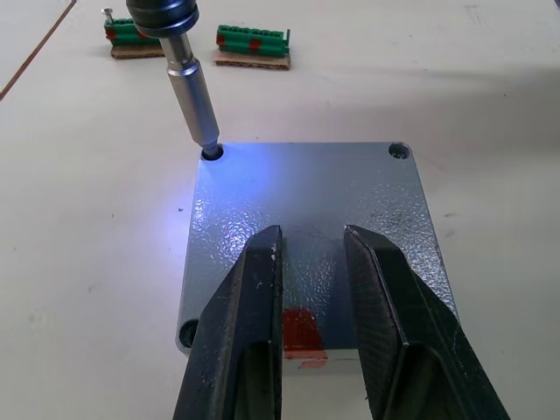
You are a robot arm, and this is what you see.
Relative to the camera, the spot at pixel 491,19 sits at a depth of twenty-eight centimetres.
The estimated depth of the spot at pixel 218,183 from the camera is twelve centimetres.
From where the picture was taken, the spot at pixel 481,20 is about twenty-eight centimetres away.
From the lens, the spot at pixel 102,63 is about twenty-three centimetres away.
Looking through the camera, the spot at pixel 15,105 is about twenty-one centimetres away.
